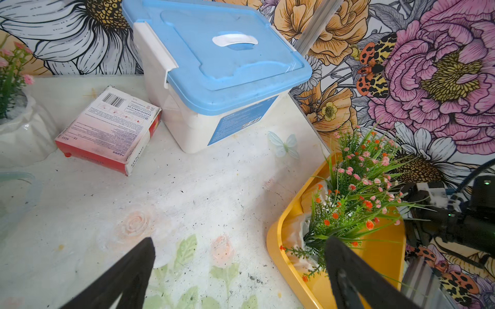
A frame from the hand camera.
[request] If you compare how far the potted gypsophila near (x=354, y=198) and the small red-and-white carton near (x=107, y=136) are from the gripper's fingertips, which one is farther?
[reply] The small red-and-white carton.
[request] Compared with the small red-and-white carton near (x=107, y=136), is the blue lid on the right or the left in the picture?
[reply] Right.
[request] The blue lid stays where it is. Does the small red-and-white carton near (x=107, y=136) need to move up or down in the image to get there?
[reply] Up.
